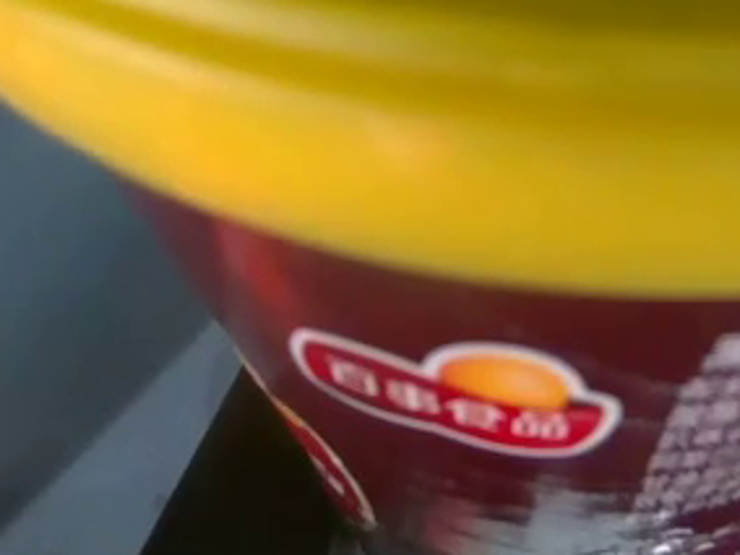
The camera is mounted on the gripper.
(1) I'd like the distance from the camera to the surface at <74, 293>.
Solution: 32.7 centimeters
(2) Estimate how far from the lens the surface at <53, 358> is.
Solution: 31.7 centimeters
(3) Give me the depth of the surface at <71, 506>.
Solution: 29.0 centimeters
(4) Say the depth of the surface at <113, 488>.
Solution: 29.0 centimeters
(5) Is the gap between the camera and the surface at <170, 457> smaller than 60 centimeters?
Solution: yes
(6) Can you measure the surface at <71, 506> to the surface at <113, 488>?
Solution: 1.5 centimeters
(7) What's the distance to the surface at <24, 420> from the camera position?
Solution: 30.8 centimeters
